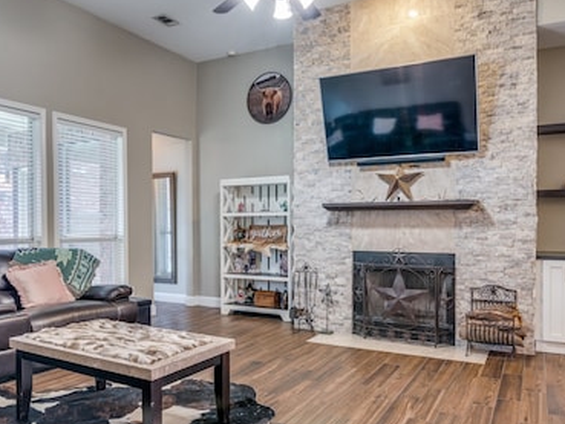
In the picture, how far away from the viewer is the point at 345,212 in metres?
5.11

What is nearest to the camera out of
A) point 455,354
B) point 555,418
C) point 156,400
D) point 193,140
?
point 156,400

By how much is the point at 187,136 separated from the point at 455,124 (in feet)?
12.8

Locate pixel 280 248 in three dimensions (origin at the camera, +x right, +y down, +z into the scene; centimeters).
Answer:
(-1, 46, 572)

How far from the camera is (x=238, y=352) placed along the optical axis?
169 inches

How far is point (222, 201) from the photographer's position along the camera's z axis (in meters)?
6.18

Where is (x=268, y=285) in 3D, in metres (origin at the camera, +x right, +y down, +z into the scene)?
(-0.18, 1.00, 6.21)

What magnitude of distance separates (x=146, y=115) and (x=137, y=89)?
33 cm

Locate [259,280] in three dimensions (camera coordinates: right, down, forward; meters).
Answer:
(-0.30, 0.93, 6.17)

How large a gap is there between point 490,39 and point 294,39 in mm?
2146

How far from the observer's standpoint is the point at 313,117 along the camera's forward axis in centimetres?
531

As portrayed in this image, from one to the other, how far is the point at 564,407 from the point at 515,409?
334 millimetres

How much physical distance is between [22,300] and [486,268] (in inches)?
165

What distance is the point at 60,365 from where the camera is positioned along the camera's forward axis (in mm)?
2539

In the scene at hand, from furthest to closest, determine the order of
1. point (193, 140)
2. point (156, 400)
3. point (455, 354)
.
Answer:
point (193, 140)
point (455, 354)
point (156, 400)

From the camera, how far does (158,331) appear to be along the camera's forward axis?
282 centimetres

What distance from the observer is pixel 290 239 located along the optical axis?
5.72 metres

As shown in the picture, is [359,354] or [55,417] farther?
[359,354]

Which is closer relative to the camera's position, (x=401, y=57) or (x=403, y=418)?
(x=403, y=418)

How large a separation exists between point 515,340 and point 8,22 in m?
5.60

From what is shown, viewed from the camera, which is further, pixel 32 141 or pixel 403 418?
pixel 32 141

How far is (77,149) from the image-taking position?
17.6ft

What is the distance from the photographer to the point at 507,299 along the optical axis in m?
4.25
